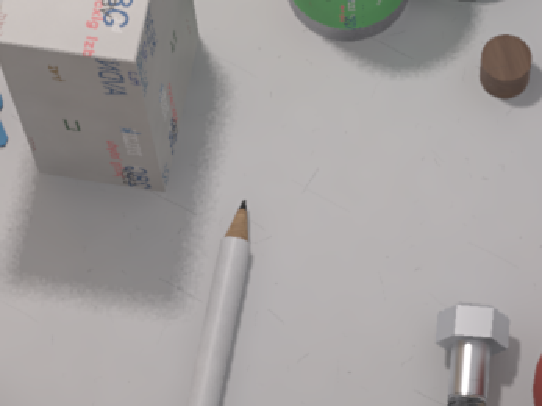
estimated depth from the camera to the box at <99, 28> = 41.0 inches.
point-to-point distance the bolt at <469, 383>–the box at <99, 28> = 9.9 inches.
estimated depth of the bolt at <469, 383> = 43.6 inches.
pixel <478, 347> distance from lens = 43.9 inches.
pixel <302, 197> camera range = 46.3 inches.
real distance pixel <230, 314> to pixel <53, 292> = 3.7 inches.
